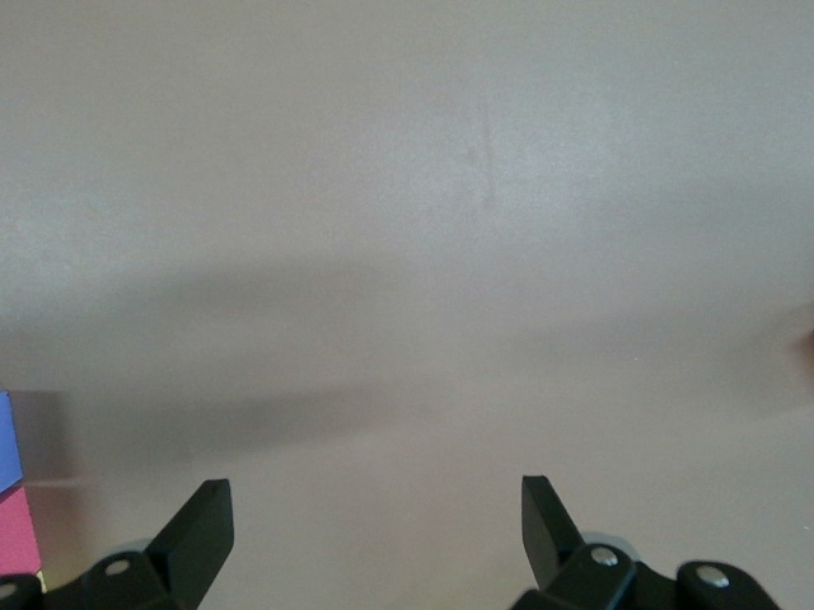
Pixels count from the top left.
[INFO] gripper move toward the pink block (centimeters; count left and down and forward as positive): (24.3, 12.4, 15.1)
